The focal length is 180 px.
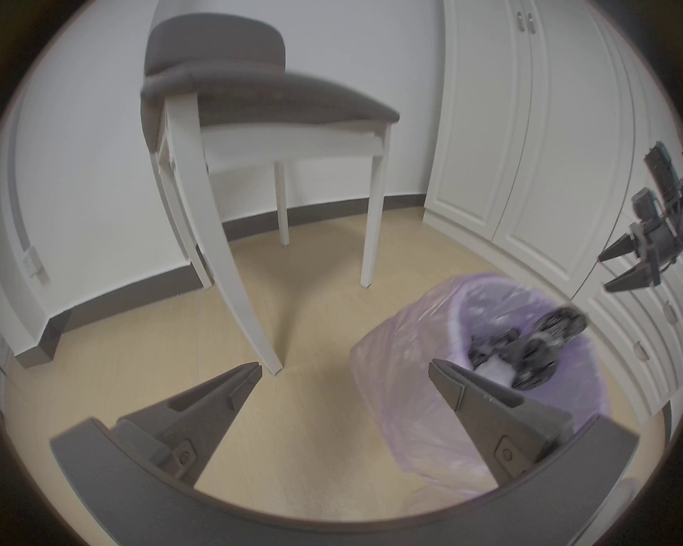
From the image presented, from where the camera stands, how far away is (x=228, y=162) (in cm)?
12.9

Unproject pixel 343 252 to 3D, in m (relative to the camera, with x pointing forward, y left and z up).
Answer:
(0.679, -0.010, 0.083)

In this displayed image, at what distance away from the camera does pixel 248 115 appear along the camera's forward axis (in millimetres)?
118

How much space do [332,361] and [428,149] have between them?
123.3 centimetres

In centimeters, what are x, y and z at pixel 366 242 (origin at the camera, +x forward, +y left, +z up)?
(45.4, -6.5, 8.0)

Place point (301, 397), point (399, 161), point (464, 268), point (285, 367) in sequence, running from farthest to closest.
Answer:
point (399, 161) > point (464, 268) > point (285, 367) > point (301, 397)

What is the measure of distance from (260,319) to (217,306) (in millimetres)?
144

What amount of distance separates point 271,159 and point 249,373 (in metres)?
0.18

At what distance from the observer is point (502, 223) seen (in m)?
0.57

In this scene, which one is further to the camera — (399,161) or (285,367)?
(399,161)

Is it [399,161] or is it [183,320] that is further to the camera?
[399,161]

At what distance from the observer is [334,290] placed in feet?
1.71

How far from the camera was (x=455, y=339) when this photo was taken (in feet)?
0.44

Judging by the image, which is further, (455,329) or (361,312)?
(361,312)

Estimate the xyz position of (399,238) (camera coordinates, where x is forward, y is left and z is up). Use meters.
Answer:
(0.786, -0.259, 0.159)

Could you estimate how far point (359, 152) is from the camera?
0.26 m

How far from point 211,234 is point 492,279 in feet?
1.04

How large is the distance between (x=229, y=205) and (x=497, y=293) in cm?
84.9

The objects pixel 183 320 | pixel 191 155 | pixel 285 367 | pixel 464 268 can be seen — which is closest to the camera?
pixel 191 155

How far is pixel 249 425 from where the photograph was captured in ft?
0.79

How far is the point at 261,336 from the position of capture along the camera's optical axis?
0.25m

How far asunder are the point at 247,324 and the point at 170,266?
41.6cm

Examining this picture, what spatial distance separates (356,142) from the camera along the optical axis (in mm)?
245
